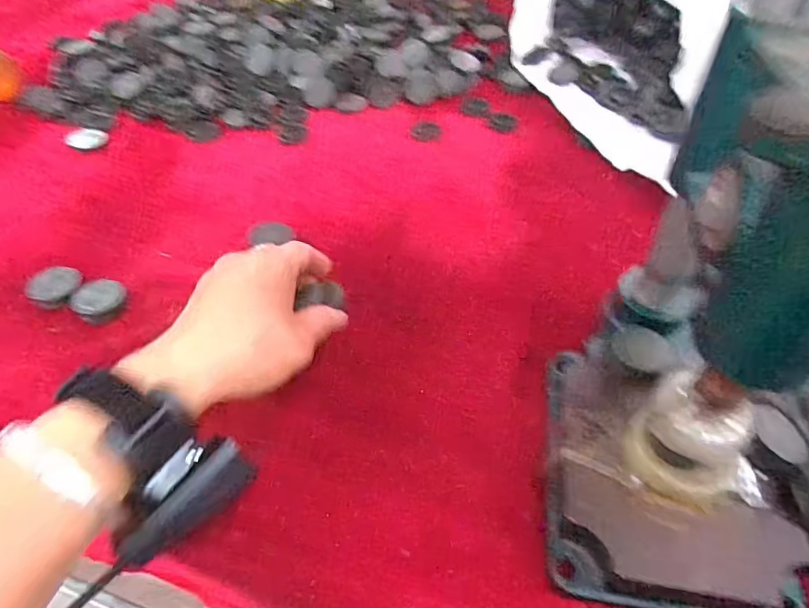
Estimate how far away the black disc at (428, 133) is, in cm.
55.8
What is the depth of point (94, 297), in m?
0.39
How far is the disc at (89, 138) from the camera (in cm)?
54.8
